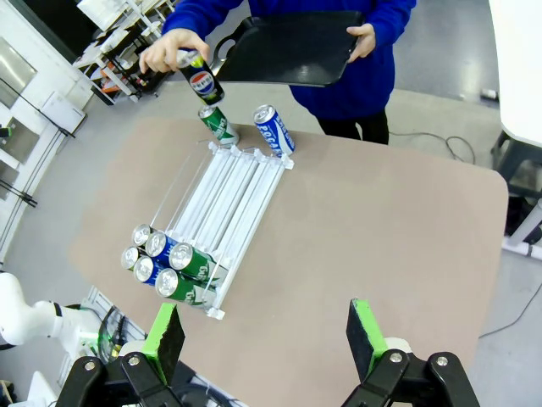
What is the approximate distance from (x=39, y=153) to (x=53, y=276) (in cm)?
190.8

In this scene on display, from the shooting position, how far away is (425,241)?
514mm

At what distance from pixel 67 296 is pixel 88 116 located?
2.31 m

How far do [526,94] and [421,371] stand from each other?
31.94 inches

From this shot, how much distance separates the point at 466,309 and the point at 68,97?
14.540 feet

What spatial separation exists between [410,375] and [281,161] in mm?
628

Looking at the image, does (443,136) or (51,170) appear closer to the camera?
(443,136)

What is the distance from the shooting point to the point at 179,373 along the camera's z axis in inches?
28.64

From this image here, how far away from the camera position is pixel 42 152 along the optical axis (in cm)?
317.3

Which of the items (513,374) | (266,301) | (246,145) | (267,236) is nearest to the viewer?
(266,301)

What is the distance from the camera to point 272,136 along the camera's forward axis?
655mm

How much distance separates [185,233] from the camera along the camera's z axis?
2.381 feet

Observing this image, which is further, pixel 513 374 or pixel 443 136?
pixel 443 136

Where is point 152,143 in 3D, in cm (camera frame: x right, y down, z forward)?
(-40.0, -22.4, 96.6)

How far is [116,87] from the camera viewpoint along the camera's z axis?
2.83 meters

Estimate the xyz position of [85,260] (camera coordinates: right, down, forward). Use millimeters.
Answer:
(-604, 161, 867)

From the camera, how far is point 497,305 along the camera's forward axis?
3.551 feet

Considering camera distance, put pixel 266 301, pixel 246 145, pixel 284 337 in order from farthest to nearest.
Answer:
pixel 246 145 > pixel 266 301 > pixel 284 337

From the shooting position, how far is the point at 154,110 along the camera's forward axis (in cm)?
260.0

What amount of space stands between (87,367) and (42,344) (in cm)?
297.0

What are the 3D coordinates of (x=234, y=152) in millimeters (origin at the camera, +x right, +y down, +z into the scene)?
(-94, -147, 760)

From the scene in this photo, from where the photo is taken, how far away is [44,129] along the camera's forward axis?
3098 mm
